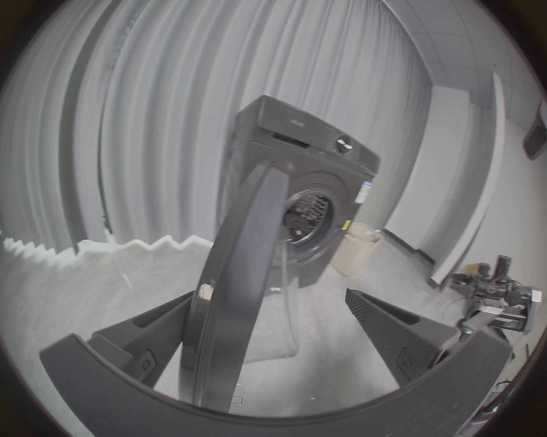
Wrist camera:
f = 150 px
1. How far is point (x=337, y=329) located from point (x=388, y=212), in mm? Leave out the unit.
2223
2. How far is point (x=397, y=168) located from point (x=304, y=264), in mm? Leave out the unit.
1945
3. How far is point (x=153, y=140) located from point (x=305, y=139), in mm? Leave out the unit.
768
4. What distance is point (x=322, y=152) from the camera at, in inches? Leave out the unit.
16.9
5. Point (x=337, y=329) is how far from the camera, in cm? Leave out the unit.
65.6
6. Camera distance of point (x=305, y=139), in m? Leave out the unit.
0.384
